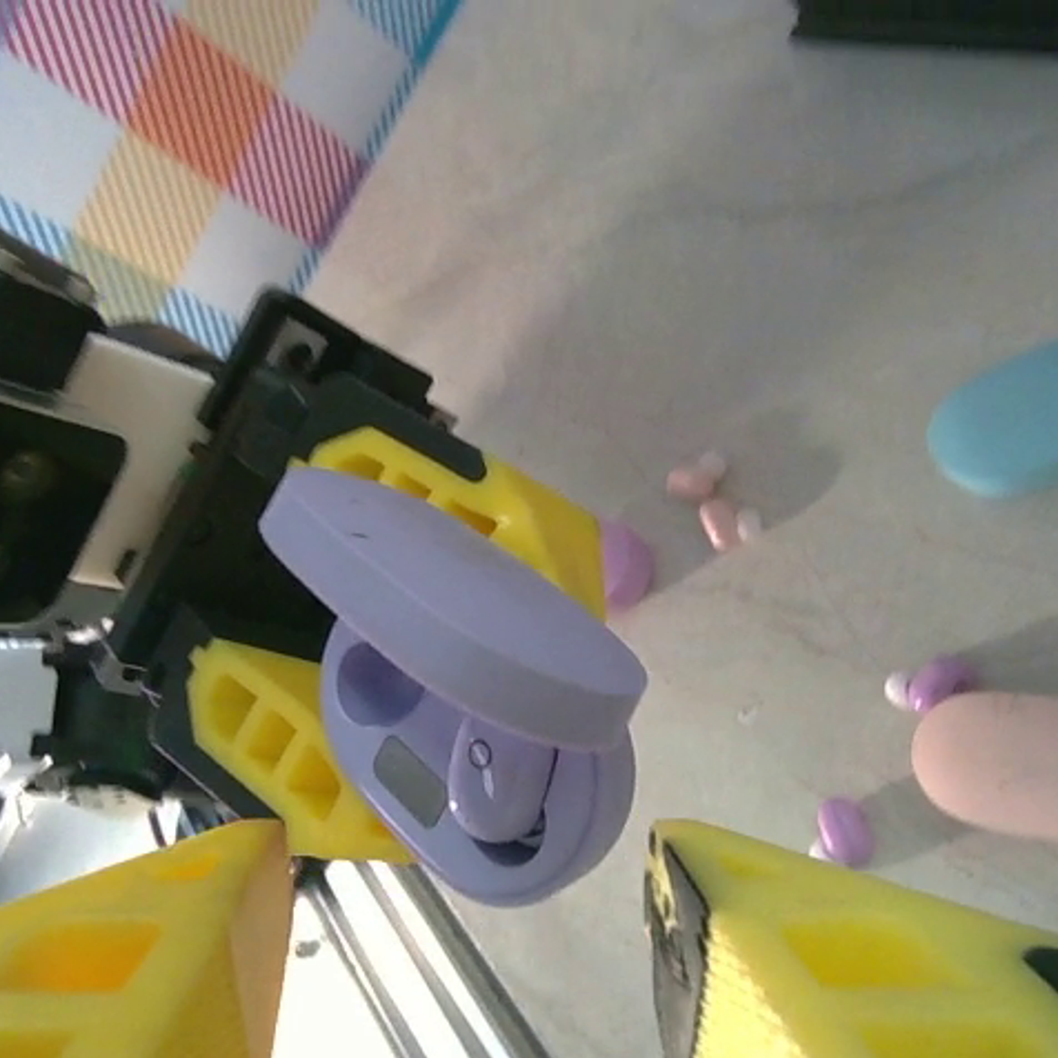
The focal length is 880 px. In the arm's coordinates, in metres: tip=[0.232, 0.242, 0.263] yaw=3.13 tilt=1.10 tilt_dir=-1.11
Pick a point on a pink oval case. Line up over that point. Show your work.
Pink oval case: pixel (1027, 763)
Going straight down, the gripper lands at: (1020, 924)
Error right in the image: about 0.019 m
Error up in the image: about 0.041 m
Image right, in the arm's axes = (cos(yaw), sin(yaw)) = (cos(3.13), sin(3.13)) = (-1.000, 0.012)
Image up, in the arm's axes = (-sin(yaw), cos(yaw)) = (-0.012, -1.000)
Move = error right * image right + error up * image up = 0.019 * (-1.000, 0.012) + 0.041 * (-0.012, -1.000) = (-0.019, -0.041) m
Goal = tip + move = (0.232, 0.242) + (-0.019, -0.041) = (0.213, 0.201) m
Length of the move = sqrt((-0.019)^2 + (-0.041)^2) = 0.045 m
Lined up already (within 0.02 m)? 0.045 >= 0.02, so no
